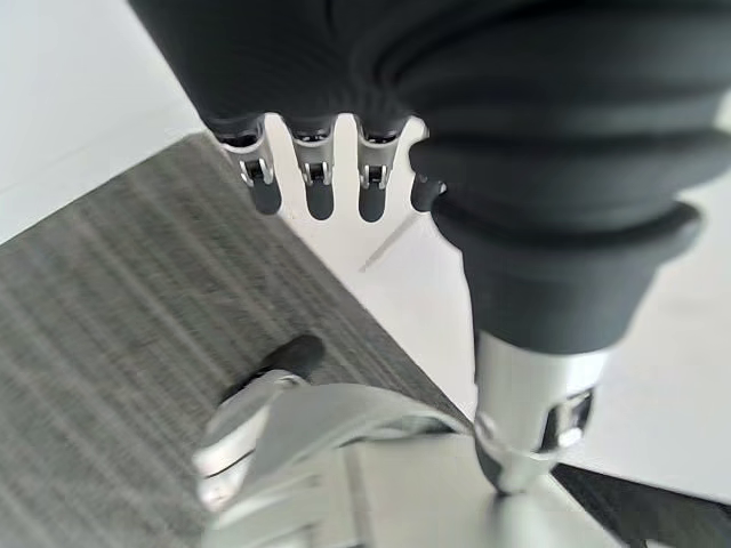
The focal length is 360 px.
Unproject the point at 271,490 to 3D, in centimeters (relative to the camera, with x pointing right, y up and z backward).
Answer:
(-3.3, -6.3, -11.4)

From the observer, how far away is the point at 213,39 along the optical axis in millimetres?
60

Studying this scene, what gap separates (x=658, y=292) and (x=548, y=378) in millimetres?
238

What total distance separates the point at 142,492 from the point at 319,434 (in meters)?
0.567

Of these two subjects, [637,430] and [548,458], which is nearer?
[548,458]

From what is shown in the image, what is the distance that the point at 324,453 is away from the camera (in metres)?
0.119

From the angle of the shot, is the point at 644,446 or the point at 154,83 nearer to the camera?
the point at 644,446

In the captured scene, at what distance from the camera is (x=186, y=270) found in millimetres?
621

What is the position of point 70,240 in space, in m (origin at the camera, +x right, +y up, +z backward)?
(-0.506, 0.089, -0.595)

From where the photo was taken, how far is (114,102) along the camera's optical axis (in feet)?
1.609

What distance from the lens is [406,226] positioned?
40.2 cm

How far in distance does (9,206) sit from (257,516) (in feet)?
2.252

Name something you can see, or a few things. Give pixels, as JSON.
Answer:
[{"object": "grey floor", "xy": [103, 344]}]

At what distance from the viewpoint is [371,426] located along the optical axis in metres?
0.122

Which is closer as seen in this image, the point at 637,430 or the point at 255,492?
the point at 255,492

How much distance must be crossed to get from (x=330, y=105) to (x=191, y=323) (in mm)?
613

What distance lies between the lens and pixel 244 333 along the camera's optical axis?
616 mm

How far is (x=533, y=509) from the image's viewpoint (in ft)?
0.270
